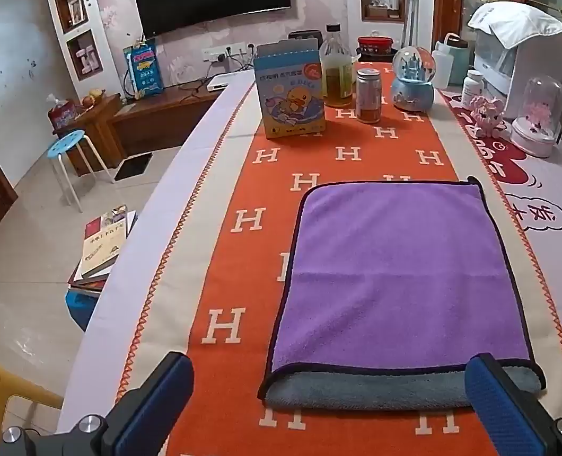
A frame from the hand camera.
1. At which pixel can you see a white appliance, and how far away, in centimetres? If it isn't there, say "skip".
(524,53), 49.3 centimetres
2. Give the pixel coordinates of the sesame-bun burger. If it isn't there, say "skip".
skip
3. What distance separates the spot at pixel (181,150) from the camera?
Close to 69.1 centimetres.
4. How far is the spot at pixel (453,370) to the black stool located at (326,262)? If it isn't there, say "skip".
skip
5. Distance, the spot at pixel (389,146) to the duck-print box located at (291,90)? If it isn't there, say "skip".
Around 21.3 centimetres.
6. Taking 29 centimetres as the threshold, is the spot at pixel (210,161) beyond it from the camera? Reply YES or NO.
YES
